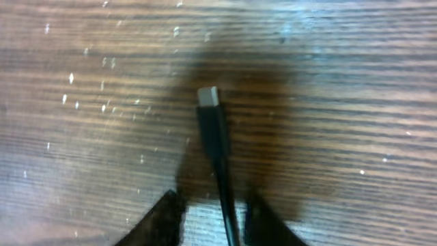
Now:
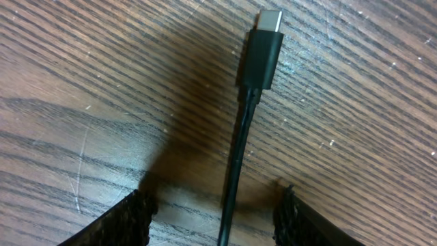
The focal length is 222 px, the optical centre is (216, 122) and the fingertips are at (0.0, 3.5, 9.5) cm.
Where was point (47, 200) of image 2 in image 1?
out of view
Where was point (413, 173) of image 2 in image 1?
[353, 197]
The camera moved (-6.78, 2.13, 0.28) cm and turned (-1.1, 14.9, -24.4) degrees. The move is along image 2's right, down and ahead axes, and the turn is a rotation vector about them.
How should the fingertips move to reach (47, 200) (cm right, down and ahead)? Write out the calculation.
Same point in image 1: out of view, so can't triangulate
Estimated depth ≈ 10.0 cm
Right of the camera = (x - centre x) * depth / focal length = (47 - 216) * 10.0 / 222 = -7.6 cm
Down from the camera = (y - centre y) * depth / focal length = (200 - 122) * 10.0 / 222 = 3.5 cm
Offset = (right, down, depth) - fingertips = (-7.6, 3.5, 10.0) - (0.0, 3.5, 9.5) = (-7.6, 0.0, 0.5) cm
Would closing now pinch that exact spot? no
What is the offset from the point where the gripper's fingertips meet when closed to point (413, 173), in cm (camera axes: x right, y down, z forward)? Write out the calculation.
Same point in image 1: (353, 197)
Lens distortion: small
With the camera's turn undone = (353, 197) rotated by (1.1, -14.9, 24.4) degrees = (248, 219)
Shift in x = 248 - 413 = -165 px
Pixels from centre = 248 - 216 = 32 px
Depth = (focal length * move right - pixels from centre * move ahead) / shift = (222 * (-6.78) - 32 * 0.28) / (-165) = (-1505.16 - 8.96) / (-165) = -1514.12 / (-165) = 9.2 cm
Right of the camera ≈ 8.3 cm
Down from the camera ≈ 2.2 cm
Offset = (right, down, depth) - fingertips = (8.3, 2.2, 9.2) - (0.0, 3.5, 9.5) = (8.3, -1.3, -0.3) cm
Would closing now pinch that exact spot? no
